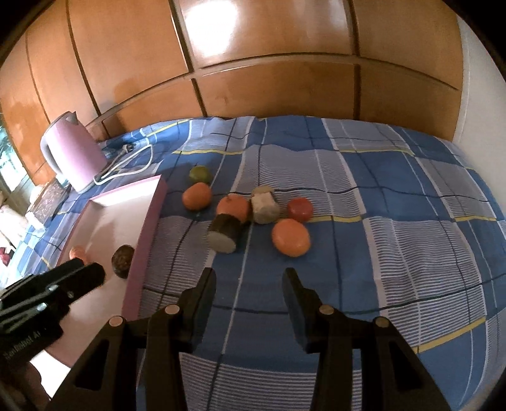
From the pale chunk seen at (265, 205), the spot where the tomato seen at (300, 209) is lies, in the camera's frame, 3.8 cm right, 0.4 cm down and 0.1 cm back.
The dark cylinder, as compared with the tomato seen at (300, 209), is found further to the left in the image.
